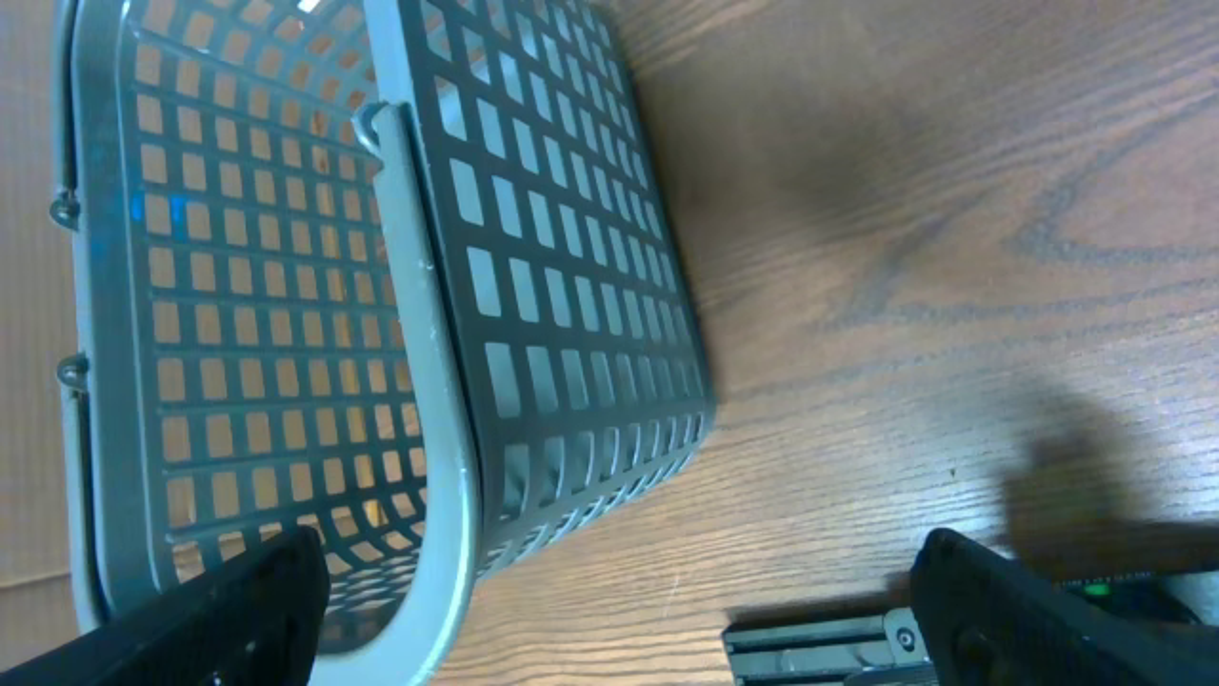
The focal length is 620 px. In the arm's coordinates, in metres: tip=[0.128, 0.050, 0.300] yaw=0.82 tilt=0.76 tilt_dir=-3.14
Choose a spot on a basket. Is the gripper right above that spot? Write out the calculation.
Basket: at (484, 324)
Where the gripper would land: (908, 436)
Gap right in the picture ≈ -0.084 m
Gap up in the picture ≈ 0.046 m
Picture right, in the arm's axes = (cos(yaw), sin(yaw)) = (cos(0.82), sin(0.82)) = (0.682, 0.731)
Picture up, in the arm's axes = (-sin(yaw), cos(yaw)) = (-0.731, 0.682)
Move = gap right · picture right + gap up · picture up = -0.084 · (0.682, 0.731) + 0.046 · (-0.731, 0.682) = (-0.091, -0.030) m
Goal = tip + move = (0.128, 0.050) + (-0.091, -0.030) = (0.037, 0.020) m
Distance to move = √((-0.091)² + (-0.030)²) = 0.096 m
Lined up (within 0.02 m)? 0.096 ≥ 0.02, so no
